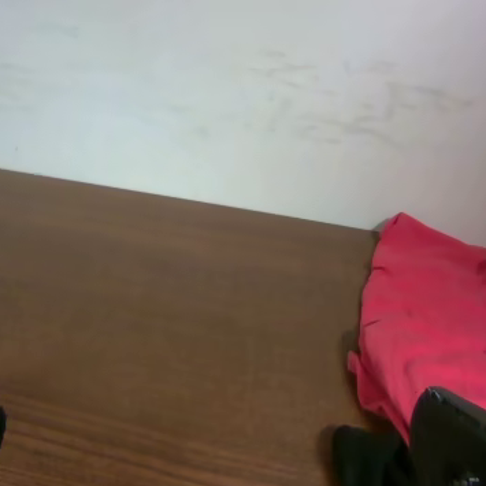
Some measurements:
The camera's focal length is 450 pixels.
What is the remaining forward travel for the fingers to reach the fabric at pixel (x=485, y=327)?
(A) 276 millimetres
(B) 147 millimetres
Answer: (A)
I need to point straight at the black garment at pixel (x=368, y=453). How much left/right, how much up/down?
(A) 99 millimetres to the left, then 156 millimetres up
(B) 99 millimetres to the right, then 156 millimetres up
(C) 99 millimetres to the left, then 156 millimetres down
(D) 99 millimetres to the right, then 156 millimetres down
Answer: (D)
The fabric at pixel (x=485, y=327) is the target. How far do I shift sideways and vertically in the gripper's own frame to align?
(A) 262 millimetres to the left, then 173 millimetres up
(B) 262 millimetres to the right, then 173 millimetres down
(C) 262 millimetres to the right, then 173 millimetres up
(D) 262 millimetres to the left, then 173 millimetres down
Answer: (B)
